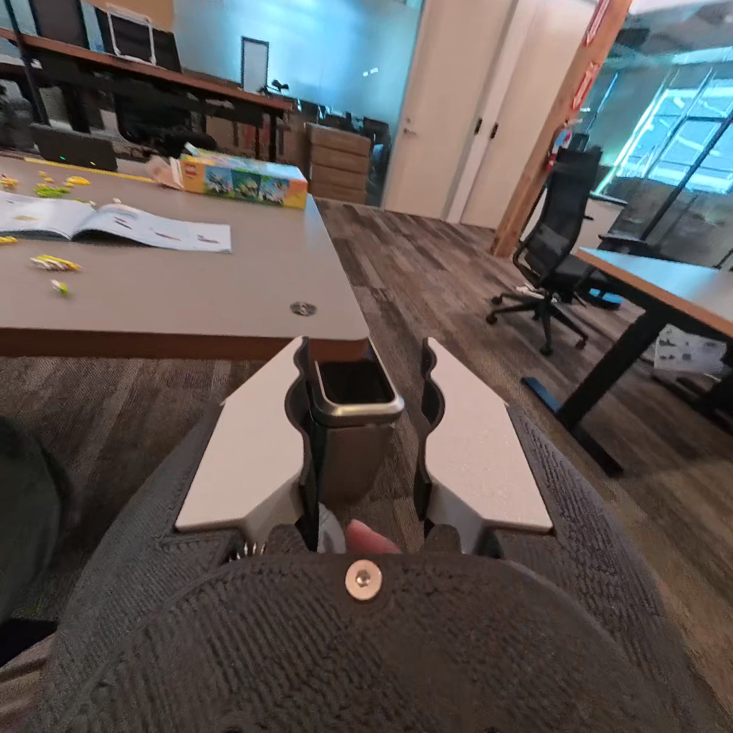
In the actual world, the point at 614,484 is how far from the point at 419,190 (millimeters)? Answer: Looks like 4112 millimeters.
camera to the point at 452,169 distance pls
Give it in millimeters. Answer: It's about 4078 millimeters away.
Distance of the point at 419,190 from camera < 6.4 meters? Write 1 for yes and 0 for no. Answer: 1
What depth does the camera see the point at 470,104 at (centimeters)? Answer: 366 centimeters, roughly.
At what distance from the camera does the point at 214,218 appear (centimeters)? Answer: 57 centimeters.
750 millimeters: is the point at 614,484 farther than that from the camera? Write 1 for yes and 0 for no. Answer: 1
